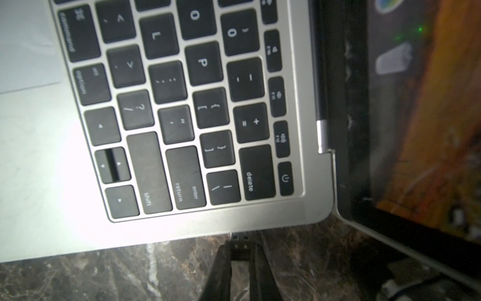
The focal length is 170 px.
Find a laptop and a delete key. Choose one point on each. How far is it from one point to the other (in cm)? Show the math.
Laptop: at (38, 156), depth ≈ 8.2 cm
Delete key: at (256, 171), depth ≈ 8.0 cm
Offset in the image plane ≈ 10.6 cm
Depth offset = 8.2 − 8.0 = 0.2 cm
Straight-line distance = √(offset in the image plane² + depth offset²) = √(10.6² + 0.2²) = 10.6 cm
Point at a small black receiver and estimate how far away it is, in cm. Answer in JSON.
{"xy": [239, 242], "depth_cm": 9.3}
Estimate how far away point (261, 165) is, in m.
0.08
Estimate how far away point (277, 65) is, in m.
0.07
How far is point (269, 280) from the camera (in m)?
0.07
